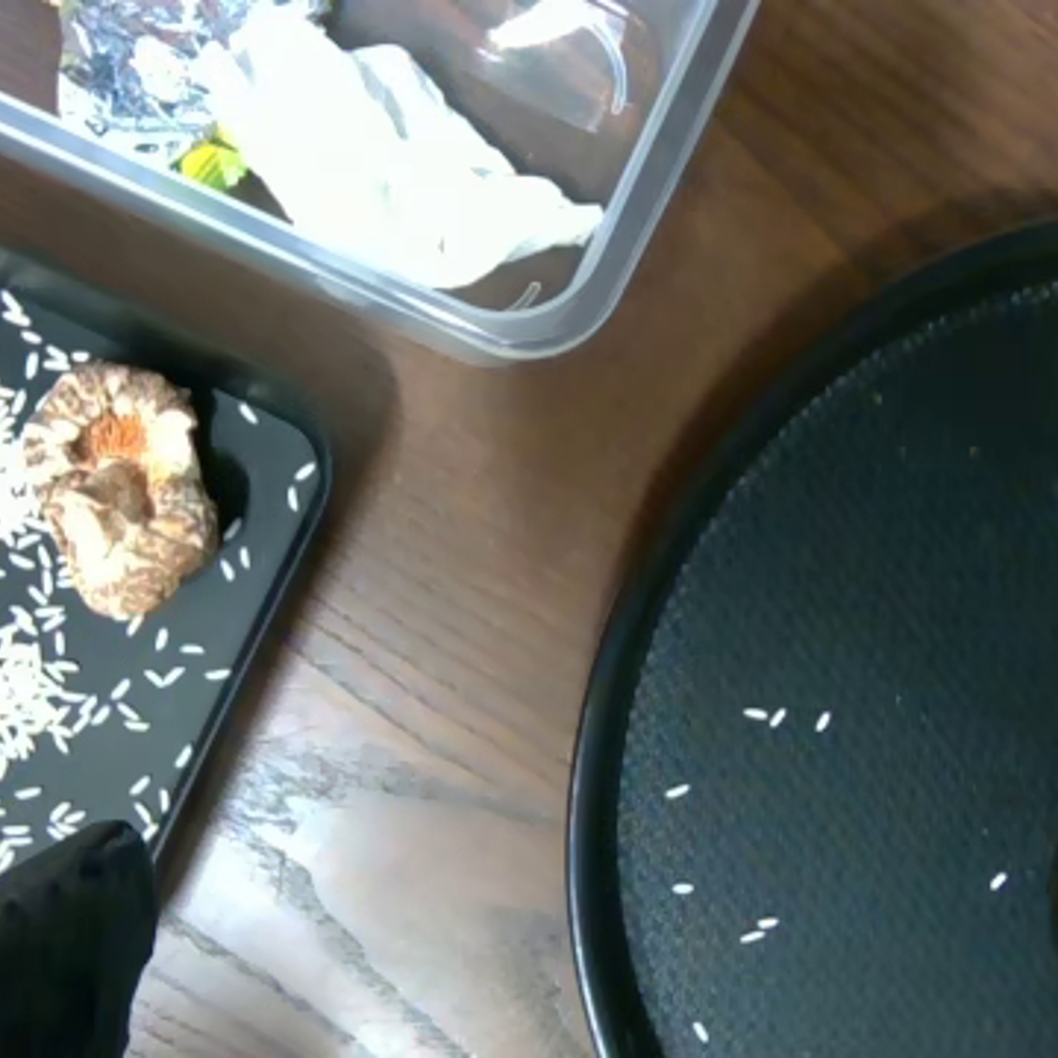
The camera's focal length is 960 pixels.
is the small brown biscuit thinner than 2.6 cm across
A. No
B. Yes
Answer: A
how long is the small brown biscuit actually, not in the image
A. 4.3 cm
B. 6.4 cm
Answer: B
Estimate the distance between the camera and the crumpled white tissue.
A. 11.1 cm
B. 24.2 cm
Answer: B
